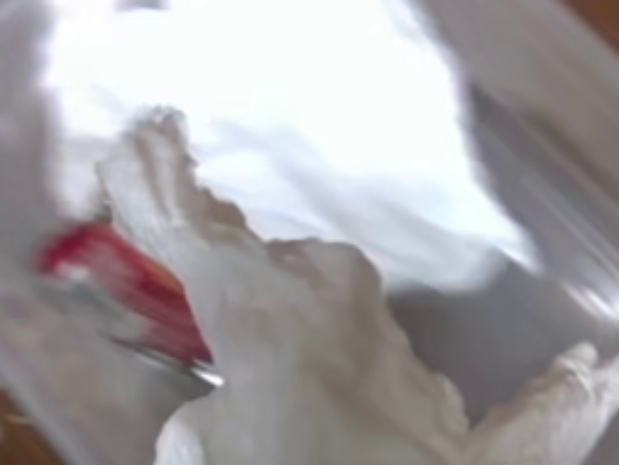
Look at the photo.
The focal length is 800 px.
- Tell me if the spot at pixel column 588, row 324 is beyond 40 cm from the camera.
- No
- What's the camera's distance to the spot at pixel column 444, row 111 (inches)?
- It's roughly 12.2 in from the lens.
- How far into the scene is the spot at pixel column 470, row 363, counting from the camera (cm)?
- The camera is 30.7 cm from the spot at pixel column 470, row 363.
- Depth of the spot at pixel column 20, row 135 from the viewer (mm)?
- Somewhere near 351 mm.
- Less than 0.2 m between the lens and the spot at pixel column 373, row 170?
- No
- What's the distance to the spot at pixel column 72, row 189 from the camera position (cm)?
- Its depth is about 32.5 cm.
